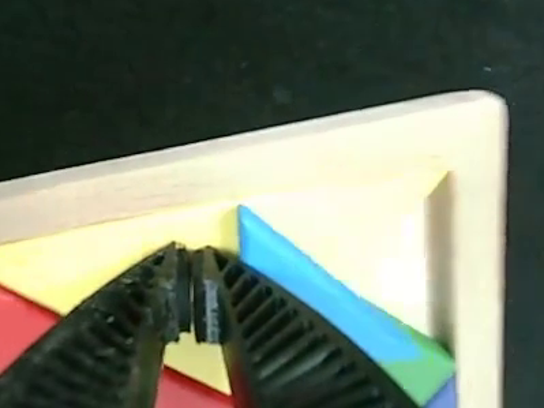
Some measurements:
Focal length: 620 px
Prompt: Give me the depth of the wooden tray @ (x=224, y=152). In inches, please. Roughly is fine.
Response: 5

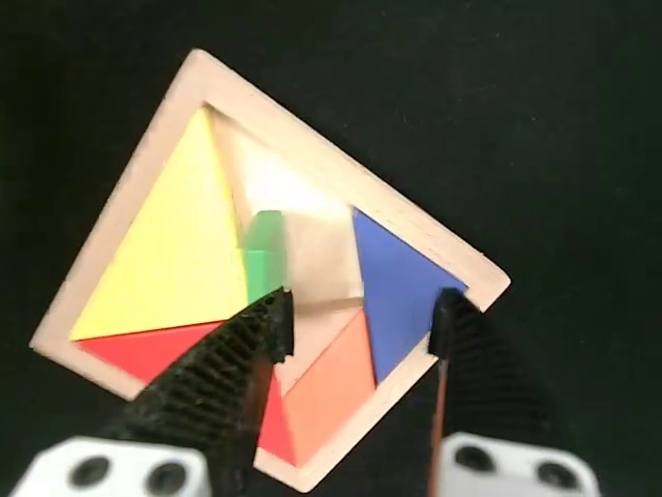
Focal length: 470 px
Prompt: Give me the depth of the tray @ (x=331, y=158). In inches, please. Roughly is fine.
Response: 6

